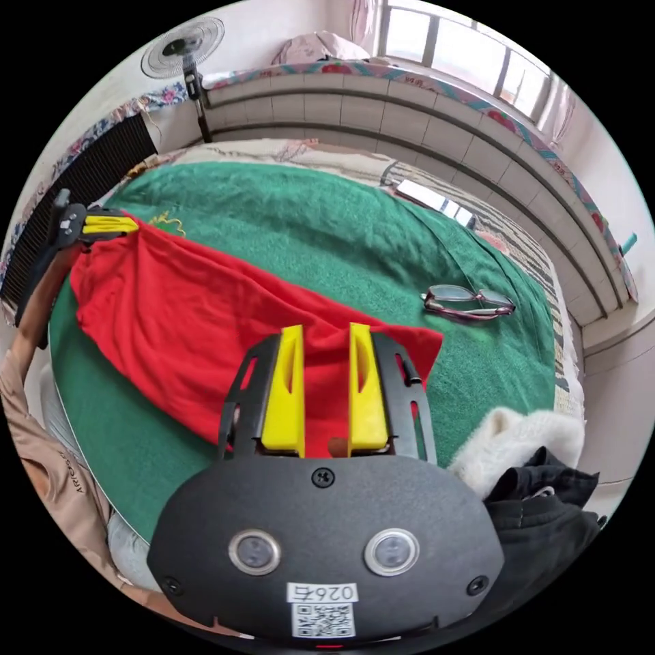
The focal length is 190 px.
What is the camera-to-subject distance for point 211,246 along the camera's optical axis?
244mm

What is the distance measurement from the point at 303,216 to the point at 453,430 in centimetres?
34.7

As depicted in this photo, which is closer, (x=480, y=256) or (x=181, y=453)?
(x=181, y=453)

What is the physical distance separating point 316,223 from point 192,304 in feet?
0.678

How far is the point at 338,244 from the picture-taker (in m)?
0.250

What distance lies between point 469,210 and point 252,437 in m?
0.525

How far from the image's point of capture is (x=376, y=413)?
0.227 ft

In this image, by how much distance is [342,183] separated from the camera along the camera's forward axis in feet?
0.939

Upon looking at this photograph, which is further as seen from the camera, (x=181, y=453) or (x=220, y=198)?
(x=220, y=198)

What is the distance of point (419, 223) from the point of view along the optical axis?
0.253m

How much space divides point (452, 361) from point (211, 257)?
33.5 cm

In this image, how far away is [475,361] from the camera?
200 mm

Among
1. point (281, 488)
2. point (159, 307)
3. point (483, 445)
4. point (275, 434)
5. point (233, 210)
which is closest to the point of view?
point (281, 488)

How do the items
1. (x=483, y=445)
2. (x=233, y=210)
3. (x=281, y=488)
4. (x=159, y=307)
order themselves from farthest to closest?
(x=233, y=210)
(x=159, y=307)
(x=483, y=445)
(x=281, y=488)

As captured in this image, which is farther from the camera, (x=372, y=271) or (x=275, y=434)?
(x=372, y=271)

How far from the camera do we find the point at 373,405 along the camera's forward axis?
7.2 cm

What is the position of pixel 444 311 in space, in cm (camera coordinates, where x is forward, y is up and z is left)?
(22.4, 2.6, -15.0)

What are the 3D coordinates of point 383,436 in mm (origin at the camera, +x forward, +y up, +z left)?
(61, -38, -19)

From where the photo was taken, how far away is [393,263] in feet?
0.801

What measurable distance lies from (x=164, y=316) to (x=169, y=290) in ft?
0.135

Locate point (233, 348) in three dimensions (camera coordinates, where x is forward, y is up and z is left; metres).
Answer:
(0.194, -0.019, 0.106)

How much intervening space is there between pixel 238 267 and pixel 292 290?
0.257 ft

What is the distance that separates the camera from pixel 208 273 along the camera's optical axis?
0.215 m
